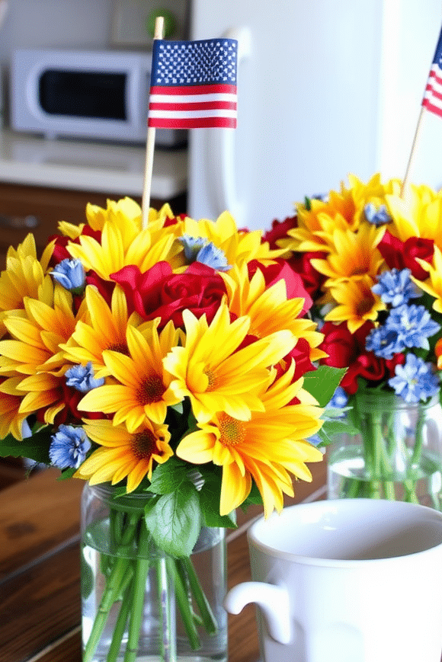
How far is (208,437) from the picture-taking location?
669mm

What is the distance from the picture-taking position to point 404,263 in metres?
0.86

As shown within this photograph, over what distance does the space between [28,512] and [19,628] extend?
22cm

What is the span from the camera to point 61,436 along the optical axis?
2.27 feet

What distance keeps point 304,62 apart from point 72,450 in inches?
67.8

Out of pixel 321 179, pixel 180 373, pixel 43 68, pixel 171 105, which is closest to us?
pixel 180 373

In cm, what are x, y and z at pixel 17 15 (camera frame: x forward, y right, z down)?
(336, -59, -92)

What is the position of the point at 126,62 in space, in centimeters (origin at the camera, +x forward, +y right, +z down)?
(278, -23, -65)

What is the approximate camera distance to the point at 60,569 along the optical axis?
3.29 ft

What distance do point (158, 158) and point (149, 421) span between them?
2166 mm

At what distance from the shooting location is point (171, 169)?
2.64 m

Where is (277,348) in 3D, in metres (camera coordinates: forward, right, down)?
(0.67, 0.03, 0.01)

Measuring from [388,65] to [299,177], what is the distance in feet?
0.99

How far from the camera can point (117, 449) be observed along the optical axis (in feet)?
2.26

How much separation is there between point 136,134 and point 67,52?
0.30 metres

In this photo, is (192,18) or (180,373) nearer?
(180,373)

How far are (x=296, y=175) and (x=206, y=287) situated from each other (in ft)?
5.54

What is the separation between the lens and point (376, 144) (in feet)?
7.35

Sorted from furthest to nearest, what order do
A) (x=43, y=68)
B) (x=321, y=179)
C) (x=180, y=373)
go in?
(x=43, y=68)
(x=321, y=179)
(x=180, y=373)

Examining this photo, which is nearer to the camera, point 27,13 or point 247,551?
point 247,551

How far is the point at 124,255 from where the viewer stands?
29.8 inches

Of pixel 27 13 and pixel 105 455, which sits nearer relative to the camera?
pixel 105 455

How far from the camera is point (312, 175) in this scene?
235cm
